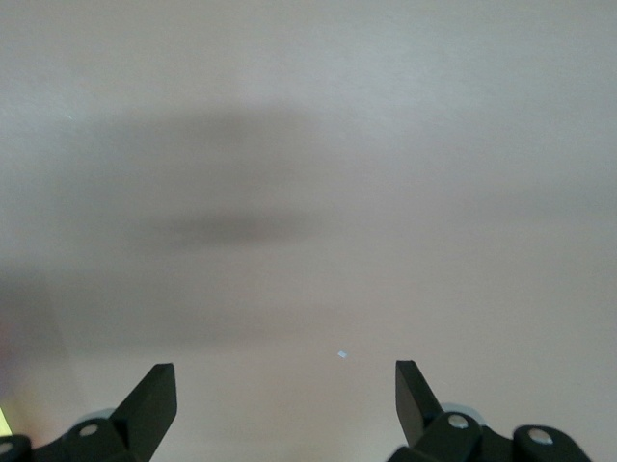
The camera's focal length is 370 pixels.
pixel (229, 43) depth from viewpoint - 36.2 cm
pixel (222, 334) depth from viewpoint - 46.7 cm
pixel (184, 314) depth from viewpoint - 45.7 cm
